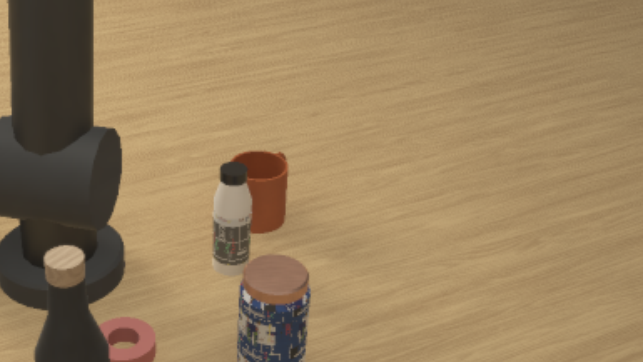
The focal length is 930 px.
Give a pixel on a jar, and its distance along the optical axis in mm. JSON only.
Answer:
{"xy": [273, 319], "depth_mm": 861}

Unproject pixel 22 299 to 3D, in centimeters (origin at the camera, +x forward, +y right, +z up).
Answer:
(96.6, -31.9, -12.8)

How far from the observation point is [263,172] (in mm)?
1160

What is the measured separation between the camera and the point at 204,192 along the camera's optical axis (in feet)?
3.921

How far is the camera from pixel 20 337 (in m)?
0.932

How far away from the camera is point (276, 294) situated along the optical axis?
0.849 meters

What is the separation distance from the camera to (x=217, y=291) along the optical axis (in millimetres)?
1027

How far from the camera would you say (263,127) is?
1.356 metres

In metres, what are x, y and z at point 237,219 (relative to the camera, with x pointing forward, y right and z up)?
(1.013, -0.091, -0.042)

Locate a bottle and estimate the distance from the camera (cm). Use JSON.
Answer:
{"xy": [231, 221], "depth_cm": 101.2}

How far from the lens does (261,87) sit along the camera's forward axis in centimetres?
146.8

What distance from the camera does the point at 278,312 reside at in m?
0.857
